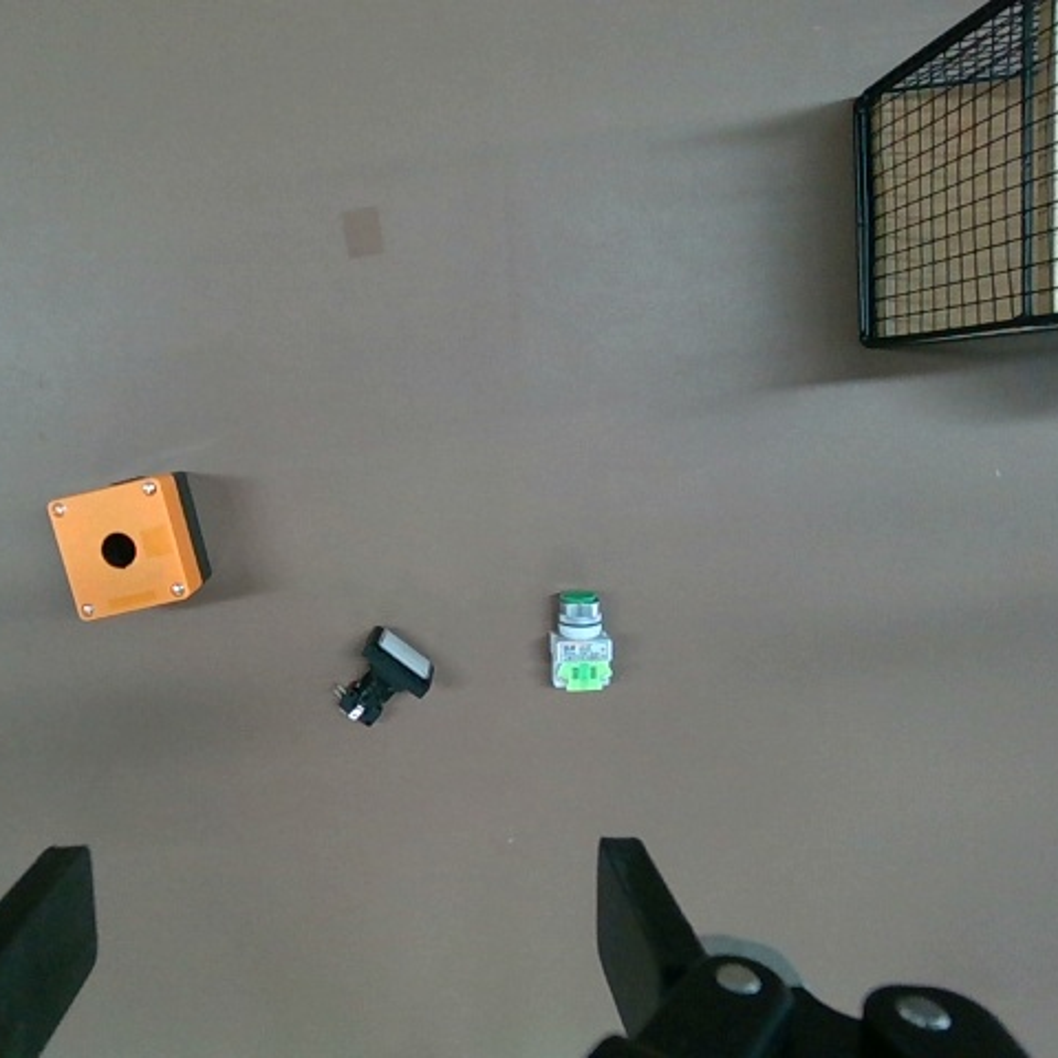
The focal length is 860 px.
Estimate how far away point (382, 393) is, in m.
0.564
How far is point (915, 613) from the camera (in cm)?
58.7
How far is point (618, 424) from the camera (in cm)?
56.7
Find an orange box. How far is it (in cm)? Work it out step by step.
Position in the image: (126, 538)
Endpoints: (115, 486), (145, 606)
Size in the image = √((145 − 115)² + (606 − 486)²) = 124 px
Physical size ≈ 7.4 cm
Distance from the camera = focal length × physical size / size in the image = 860 × 7.4 / 124 = 51.3 cm
